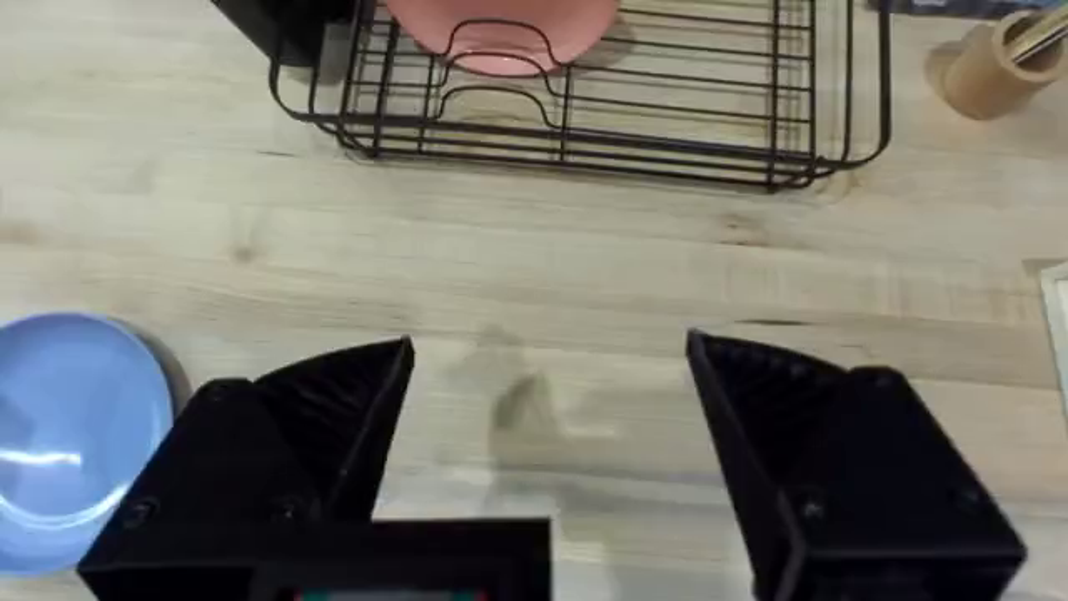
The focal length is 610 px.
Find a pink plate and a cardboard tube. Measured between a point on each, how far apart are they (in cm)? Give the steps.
Pink plate: at (491, 35), depth ≈ 47.1 cm
Cardboard tube: at (992, 84), depth ≈ 45.7 cm
Offset in the image plane ≈ 37.9 cm
Depth offset = 47.1 − 45.7 = 1.4 cm
Total distance = √(offset in the image plane² + depth offset²) = √(37.9² + 1.4²) = 37.9 cm
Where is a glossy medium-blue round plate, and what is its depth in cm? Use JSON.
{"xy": [87, 416], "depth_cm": 44.1}
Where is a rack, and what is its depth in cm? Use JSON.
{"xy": [721, 92], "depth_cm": 49.7}
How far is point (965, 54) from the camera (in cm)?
47.7
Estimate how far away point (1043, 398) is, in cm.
44.8
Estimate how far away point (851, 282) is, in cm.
46.5
